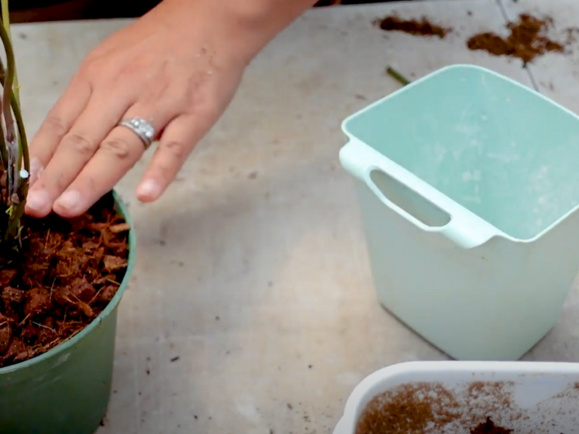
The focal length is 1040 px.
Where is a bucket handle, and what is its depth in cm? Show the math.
Pixel: (454, 212)
Endpoints: (341, 148), (486, 241)
Size in the image = √((486 - 341)² + (241 - 148)²) = 172 px
Actual size ≈ 10.0 cm
Depth = focal length × actual size / size in the image = 1040 × 10.0 / 172 = 60.5 cm
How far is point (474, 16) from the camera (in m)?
0.89
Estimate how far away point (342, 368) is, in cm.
65.8
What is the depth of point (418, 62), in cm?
84.7
